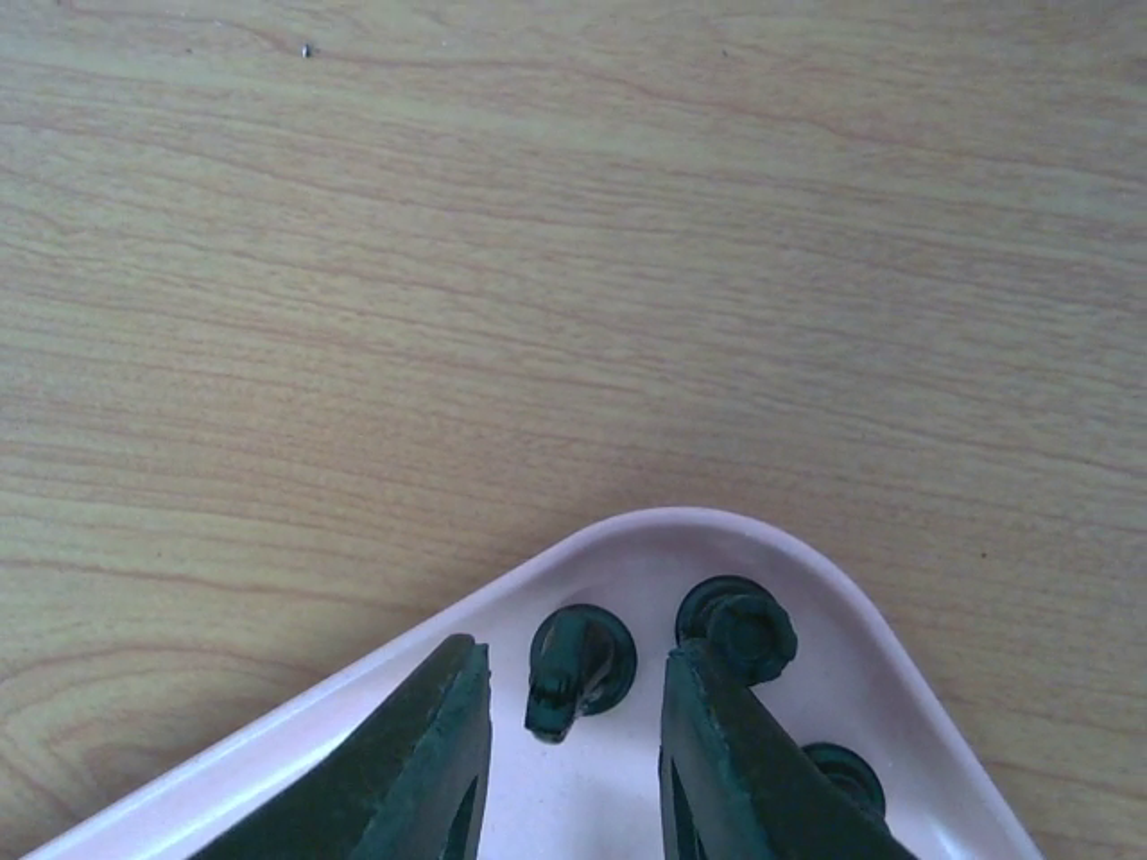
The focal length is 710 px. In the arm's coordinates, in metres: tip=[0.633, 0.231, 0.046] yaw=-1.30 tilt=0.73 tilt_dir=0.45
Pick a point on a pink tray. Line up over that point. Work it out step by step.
Pink tray: at (579, 798)
Going straight down, the gripper lands at: (581, 677)
Offset right in the picture ≈ -0.005 m
Offset up in the picture ≈ -0.021 m
Picture right, in the arm's axes = (cos(yaw), sin(yaw)) = (cos(-1.30), sin(-1.30)) = (0.267, -0.964)
Picture up, in the arm's axes = (-sin(yaw), cos(yaw)) = (0.964, 0.267)
Move = offset right × picture right + offset up × picture up = -0.005 × (0.267, -0.964) + (-0.021) × (0.964, 0.267) = (-0.022, -0.001) m
Goal = tip + move = (0.633, 0.231) + (-0.022, -0.001) = (0.611, 0.230) m
Distance to move = √((-0.022)² + (-0.001)²) = 0.022 m
Already lined up (within 0.02 m)? 0.022 ≥ 0.02, so no
